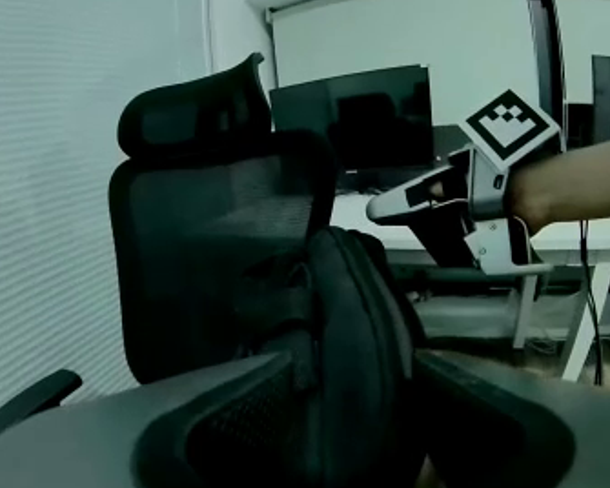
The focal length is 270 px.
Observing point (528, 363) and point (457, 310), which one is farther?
point (457, 310)

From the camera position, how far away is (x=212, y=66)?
3.595 feet

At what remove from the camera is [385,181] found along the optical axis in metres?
1.15

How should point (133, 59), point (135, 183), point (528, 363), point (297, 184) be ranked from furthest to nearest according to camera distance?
point (528, 363), point (133, 59), point (135, 183), point (297, 184)

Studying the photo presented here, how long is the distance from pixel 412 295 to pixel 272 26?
1882mm

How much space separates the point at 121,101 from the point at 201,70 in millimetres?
428

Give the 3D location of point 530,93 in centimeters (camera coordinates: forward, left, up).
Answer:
(92.1, -104.9, 71.4)

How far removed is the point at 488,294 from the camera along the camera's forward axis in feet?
4.81

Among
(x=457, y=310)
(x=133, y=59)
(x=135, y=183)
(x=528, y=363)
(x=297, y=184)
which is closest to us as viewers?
(x=297, y=184)

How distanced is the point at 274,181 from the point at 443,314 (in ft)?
4.64

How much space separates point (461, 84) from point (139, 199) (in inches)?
54.27

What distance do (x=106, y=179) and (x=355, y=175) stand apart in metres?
0.94

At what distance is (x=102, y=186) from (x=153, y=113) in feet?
1.35

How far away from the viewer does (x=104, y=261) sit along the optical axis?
2.563 ft

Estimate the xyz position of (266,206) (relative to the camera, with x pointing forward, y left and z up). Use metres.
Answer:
(0.457, 0.064, 0.061)

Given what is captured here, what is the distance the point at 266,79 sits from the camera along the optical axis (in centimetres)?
142.3

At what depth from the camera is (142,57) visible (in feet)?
2.66

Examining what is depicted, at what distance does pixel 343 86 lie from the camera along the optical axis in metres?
0.95

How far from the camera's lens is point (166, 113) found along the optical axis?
1.652ft

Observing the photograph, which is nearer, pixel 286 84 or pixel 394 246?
pixel 394 246

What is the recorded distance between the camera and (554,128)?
0.515 ft

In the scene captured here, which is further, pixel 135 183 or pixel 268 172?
pixel 135 183

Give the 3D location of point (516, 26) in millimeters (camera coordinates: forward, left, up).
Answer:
(826, -956, 1032)
